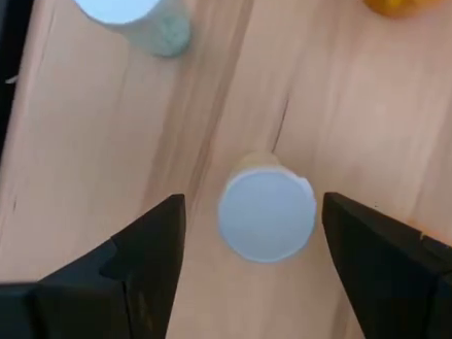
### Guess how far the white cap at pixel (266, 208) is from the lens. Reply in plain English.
From the lens, the white cap at pixel (266, 208) is about 3.4 in away.

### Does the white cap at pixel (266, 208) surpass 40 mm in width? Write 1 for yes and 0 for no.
0

